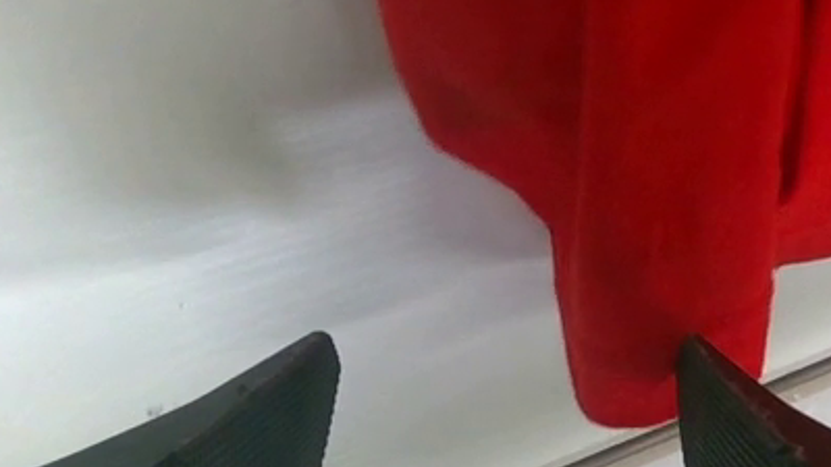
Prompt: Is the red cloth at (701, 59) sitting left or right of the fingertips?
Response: Right!

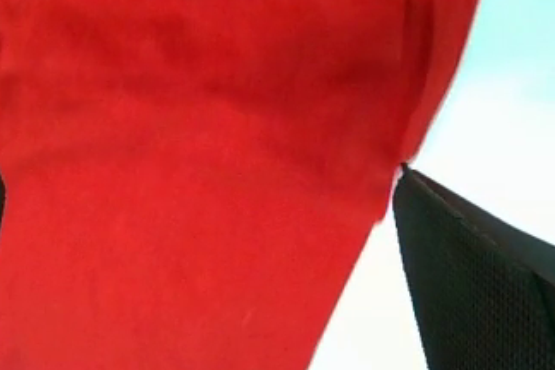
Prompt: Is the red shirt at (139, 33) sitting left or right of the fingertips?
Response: Left!

